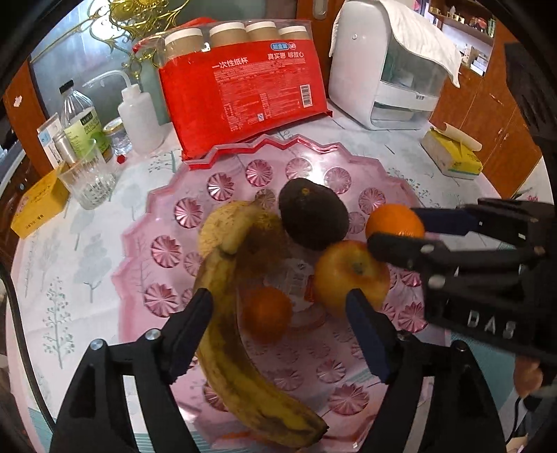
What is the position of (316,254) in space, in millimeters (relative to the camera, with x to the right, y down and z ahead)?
(40, 19, 213)

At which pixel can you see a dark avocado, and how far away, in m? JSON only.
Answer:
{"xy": [313, 217], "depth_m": 0.156}

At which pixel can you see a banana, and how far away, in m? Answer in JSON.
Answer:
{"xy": [240, 351], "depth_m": 0.112}

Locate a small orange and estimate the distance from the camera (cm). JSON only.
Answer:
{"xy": [266, 313], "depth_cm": 14.2}

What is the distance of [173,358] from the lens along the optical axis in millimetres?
63

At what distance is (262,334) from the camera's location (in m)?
0.142

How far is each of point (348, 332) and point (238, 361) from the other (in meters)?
0.101

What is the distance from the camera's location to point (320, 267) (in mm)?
154

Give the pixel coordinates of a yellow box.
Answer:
(38, 206)

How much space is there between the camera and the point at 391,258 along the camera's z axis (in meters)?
0.109

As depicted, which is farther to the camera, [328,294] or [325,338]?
[325,338]

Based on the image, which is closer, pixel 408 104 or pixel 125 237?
pixel 125 237

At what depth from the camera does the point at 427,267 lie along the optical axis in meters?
0.077

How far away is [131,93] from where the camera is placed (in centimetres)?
22.3

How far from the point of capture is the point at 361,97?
318 millimetres

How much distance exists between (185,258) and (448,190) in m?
0.426

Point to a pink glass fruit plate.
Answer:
[181,213]

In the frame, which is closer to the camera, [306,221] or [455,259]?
[455,259]

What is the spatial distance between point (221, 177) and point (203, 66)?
163 millimetres

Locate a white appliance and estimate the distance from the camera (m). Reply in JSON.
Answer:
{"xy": [386, 70], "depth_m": 0.247}

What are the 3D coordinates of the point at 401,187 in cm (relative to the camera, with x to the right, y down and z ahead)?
(12.5, -4.9, 18.7)

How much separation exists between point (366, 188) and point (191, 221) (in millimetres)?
178

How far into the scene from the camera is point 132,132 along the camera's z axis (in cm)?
27.0
